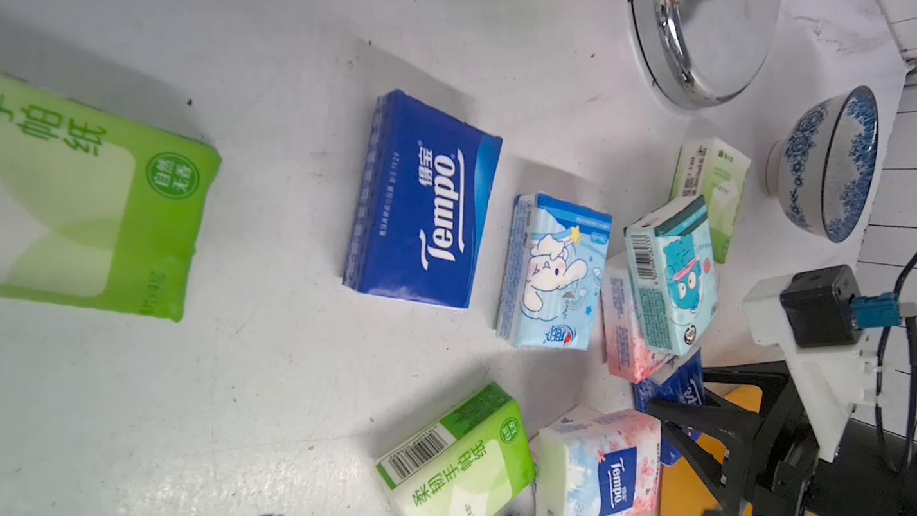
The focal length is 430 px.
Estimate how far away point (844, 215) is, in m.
0.394
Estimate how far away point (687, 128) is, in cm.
31.0
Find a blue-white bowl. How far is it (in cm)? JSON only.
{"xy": [822, 164], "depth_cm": 32.8}
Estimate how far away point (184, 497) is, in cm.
16.5
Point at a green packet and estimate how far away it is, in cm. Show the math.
Pixel: (13, 193)
Endpoints: (4, 296), (32, 87)
Size in the image = sqrt((32 - 4)**2 + (296 - 87)**2) = 211 px
Physical size ~ 4.9 cm
Depth = focal length * physical size / size in the image = 430 * 4.9 / 211 = 10.0 cm
